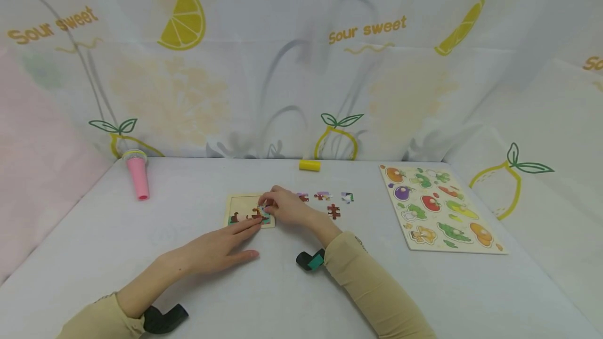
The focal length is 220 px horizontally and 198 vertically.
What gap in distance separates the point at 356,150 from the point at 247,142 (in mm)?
318

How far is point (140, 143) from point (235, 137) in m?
0.247

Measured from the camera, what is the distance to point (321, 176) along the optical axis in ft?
1.996

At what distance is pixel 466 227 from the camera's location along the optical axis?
50.2 centimetres

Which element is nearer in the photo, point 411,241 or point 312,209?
point 312,209

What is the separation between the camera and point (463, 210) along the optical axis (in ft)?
1.777

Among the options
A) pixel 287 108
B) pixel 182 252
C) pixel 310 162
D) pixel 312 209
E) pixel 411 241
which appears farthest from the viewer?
pixel 310 162

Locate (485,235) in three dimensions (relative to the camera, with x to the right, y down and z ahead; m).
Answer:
(0.392, 0.162, 0.487)

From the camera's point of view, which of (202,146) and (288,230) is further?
(202,146)

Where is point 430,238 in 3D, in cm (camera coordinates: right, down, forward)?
(26.3, 16.5, 47.5)

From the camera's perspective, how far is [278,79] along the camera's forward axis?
0.503 metres

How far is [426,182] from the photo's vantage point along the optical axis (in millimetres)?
608

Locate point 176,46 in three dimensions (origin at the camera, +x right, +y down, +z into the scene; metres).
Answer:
(-0.255, -0.266, 0.433)

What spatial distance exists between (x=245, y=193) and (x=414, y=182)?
0.447 meters

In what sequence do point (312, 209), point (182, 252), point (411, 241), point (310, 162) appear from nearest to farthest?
1. point (182, 252)
2. point (312, 209)
3. point (411, 241)
4. point (310, 162)

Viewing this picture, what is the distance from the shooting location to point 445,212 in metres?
0.535

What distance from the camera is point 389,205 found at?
543mm

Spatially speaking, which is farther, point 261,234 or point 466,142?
point 466,142

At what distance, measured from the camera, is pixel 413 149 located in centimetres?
67.3

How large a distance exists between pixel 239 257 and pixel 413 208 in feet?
1.346

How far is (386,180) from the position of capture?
1.986 feet

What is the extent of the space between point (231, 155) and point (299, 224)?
0.335m

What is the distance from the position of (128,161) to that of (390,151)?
2.314 feet
